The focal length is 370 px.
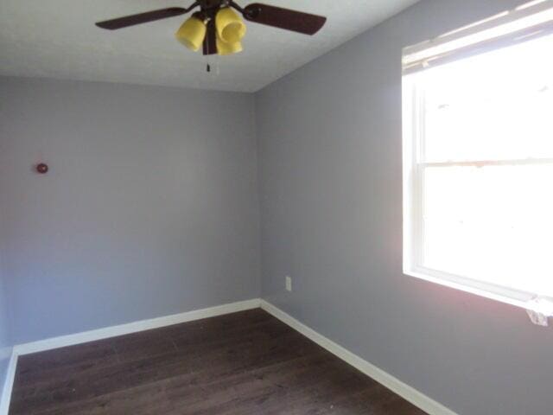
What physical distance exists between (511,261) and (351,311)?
1.19 meters

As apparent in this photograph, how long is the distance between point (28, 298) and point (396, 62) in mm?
3318

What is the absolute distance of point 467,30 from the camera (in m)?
1.79

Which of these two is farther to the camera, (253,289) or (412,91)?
(253,289)

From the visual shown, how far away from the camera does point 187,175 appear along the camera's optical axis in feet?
12.0

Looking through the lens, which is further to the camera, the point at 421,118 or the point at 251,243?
the point at 251,243

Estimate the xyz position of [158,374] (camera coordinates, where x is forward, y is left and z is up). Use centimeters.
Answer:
(271, 85, -121)

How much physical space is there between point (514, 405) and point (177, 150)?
3127 millimetres

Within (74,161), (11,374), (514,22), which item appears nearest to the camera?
(514,22)

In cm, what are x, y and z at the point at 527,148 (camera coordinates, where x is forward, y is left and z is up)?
(169, -113, 27)

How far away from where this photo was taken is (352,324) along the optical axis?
8.86 feet

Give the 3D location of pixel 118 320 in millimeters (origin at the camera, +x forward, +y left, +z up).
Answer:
(3430, 1445, -1033)

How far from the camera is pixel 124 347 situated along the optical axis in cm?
317

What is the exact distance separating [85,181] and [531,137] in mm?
3217

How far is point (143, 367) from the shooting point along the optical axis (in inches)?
111

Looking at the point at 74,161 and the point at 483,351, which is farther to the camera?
the point at 74,161

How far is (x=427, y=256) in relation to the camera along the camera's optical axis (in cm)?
220

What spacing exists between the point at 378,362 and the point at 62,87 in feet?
10.7

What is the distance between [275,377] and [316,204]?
4.33 ft

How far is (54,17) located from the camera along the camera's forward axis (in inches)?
79.7

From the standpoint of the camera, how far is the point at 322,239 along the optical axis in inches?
117

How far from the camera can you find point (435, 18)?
6.37 feet

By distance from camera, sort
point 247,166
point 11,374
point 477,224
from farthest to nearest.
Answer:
point 247,166, point 11,374, point 477,224
